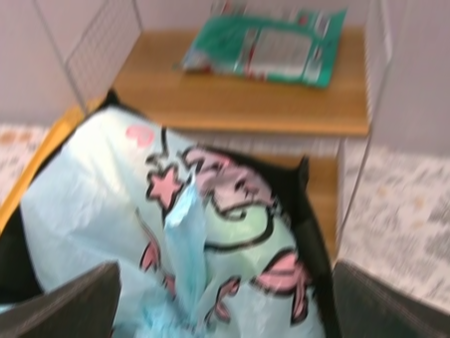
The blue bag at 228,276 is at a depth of 0.25 m.
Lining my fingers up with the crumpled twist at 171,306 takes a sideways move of 0.04 m left.
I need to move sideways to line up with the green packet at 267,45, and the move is 0.04 m right.
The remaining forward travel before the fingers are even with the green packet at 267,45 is 0.34 m.
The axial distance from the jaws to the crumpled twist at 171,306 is 0.07 m.
